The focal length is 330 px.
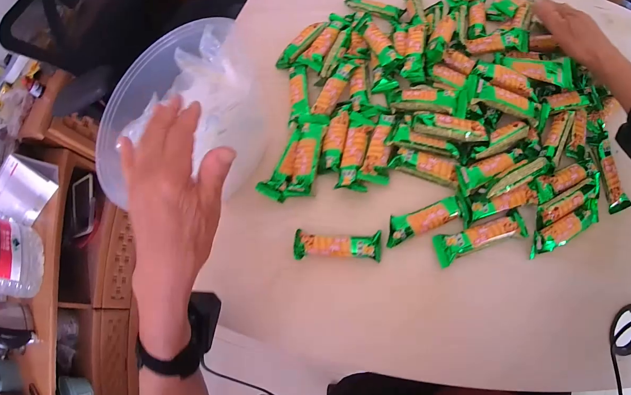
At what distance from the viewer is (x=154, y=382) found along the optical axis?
0.23 m

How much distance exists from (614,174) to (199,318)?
458 millimetres

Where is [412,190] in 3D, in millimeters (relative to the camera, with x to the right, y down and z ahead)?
(98, -7, 319)

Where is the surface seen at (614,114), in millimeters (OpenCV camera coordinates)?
(359, -106, 260)

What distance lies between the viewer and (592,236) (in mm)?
245

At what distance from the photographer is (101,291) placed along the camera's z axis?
3.182 feet

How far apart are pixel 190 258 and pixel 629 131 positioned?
0.41 metres

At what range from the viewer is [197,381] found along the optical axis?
272 mm

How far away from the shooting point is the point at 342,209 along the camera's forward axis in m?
0.33

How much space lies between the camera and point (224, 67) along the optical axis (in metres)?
0.37

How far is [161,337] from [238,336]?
16.3 cm

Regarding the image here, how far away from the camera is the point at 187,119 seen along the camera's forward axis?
242 millimetres

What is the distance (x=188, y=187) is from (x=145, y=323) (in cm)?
11.8

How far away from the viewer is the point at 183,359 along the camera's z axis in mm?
246

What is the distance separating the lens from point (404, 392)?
41.8 cm

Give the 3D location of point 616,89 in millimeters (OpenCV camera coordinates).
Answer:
(268, -102, 187)
